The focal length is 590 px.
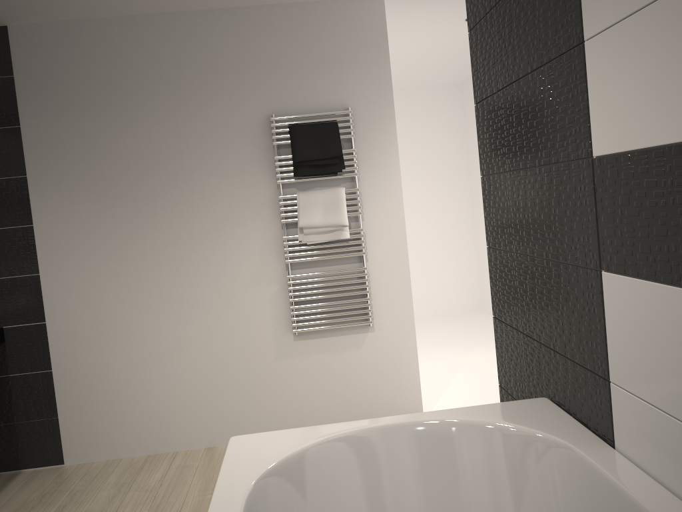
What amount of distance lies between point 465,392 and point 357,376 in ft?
3.00

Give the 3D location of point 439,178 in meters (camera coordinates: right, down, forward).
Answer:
(1.09, -0.64, 6.54)

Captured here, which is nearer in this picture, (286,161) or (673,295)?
(673,295)

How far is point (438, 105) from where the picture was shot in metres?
6.50

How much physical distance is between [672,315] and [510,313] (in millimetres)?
970

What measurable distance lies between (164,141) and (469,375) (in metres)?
2.70

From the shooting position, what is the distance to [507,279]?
2155 millimetres

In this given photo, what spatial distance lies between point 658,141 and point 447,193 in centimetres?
541

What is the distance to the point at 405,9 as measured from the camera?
12.2 ft

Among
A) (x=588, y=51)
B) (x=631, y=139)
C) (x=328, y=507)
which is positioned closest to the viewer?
(x=631, y=139)

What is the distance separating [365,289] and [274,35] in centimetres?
156

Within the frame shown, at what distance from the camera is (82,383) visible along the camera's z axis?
11.2 ft

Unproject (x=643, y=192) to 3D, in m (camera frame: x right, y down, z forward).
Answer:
(0.64, -0.09, 1.25)

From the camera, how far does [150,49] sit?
11.0ft

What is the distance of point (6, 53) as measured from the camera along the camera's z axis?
130 inches

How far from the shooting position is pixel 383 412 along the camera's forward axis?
3554 millimetres

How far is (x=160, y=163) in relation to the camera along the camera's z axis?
133 inches

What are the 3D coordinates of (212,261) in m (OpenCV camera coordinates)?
(-0.75, 0.14, 3.44)

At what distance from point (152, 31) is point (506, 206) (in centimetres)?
234

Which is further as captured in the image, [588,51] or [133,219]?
[133,219]

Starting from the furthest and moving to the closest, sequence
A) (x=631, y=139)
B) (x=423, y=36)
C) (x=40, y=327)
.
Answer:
(x=423, y=36), (x=40, y=327), (x=631, y=139)

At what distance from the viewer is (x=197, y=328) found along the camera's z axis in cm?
345

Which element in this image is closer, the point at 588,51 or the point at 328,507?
the point at 588,51
